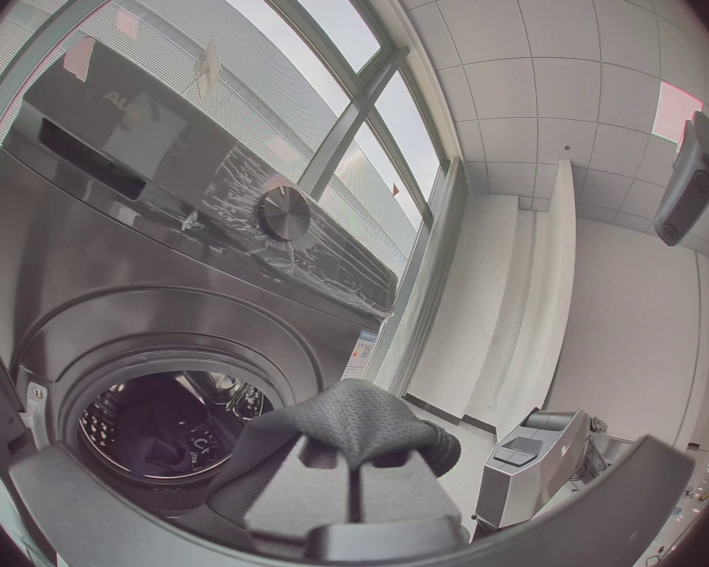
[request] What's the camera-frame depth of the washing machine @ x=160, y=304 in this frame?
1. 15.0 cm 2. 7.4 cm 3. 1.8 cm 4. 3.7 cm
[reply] 1. 15.0 cm
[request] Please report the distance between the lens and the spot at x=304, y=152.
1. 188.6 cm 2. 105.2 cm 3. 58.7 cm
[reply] 2. 105.2 cm
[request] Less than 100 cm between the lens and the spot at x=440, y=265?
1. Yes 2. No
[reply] 2. No
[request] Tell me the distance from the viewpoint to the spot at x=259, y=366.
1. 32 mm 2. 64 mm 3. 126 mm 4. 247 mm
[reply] 4. 247 mm
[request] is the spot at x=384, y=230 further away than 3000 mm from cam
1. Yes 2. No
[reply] 2. No
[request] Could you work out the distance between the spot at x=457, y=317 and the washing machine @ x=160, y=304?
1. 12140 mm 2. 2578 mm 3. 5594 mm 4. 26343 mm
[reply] 2. 2578 mm
